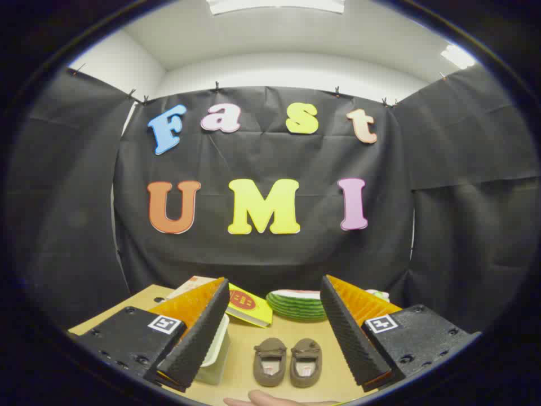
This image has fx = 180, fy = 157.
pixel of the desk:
column 246, row 344
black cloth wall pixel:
column 263, row 254
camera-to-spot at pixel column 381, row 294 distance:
53 cm
